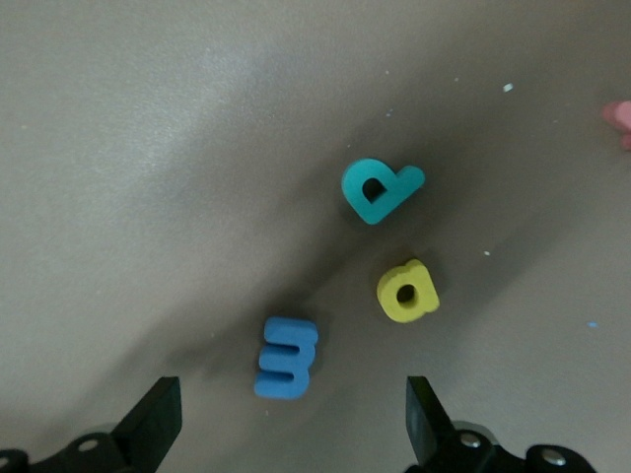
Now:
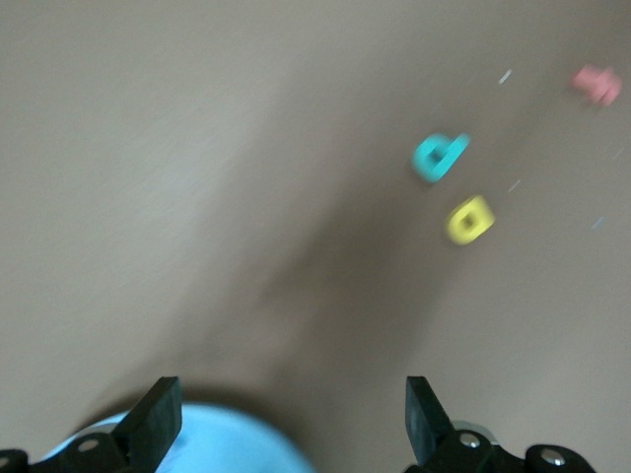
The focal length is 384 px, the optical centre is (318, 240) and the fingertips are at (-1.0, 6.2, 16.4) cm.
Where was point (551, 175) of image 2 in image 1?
[541, 248]
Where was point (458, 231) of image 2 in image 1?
[393, 303]
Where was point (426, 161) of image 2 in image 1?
[360, 191]
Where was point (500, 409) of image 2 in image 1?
out of view
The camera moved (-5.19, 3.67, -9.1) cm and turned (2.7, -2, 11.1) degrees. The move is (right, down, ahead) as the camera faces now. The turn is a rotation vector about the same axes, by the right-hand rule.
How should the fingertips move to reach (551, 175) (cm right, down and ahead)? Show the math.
Same point in image 1: (541, 248)
Lens distortion: small
With the camera's turn undone = (541, 248) rotated by (-2.7, 2, -11.1) degrees = (558, 221)
Shift in y = 221 - 175 = 46 px
Pixels from centre = 221 - 240 = -19 px
Depth = (focal length * move down - pixels from centre * move ahead) / shift = (384 * 3.67 - (-19) * (-9.1)) / 46 = (1409.28 - 172.9) / 46 = 1236.38 / 46 = 26.9 cm
Right of the camera ≈ 16.5 cm
Down from the camera ≈ -4.6 cm
Offset = (right, down, depth) - fingertips = (16.5, -4.6, 26.9) - (-1.0, 6.2, 16.4) = (17.5, -10.8, 10.5) cm
Between the fingers? no
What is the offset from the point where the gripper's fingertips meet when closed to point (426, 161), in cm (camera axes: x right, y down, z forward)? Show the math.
Same point in image 1: (360, 191)
Lens distortion: small
With the camera's turn undone = (360, 191) rotated by (-2.7, 2, -11.1) degrees = (365, 201)
Shift in x = 365 - 426 = -61 px
Pixels from centre = 365 - 318 = 47 px
Depth = (focal length * move right - pixels from centre * move ahead) / shift = (384 * (-5.19) - 47 * (-9.1)) / (-61) = (-1992.96 - (-427.7)) / (-61) = -1565.26 / (-61) = 25.7 cm
Right of the camera = (x - centre x) * depth / focal length = (426 - 318) * 25.7 / 384 = 7.2 cm
Down from the camera = (y - centre y) * depth / focal length = (161 - 240) * 25.7 / 384 = -5.3 cm
Offset = (right, down, depth) - fingertips = (7.2, -5.3, 25.7) - (-1.0, 6.2, 16.4) = (8.2, -11.5, 9.3) cm
Between the fingers? no
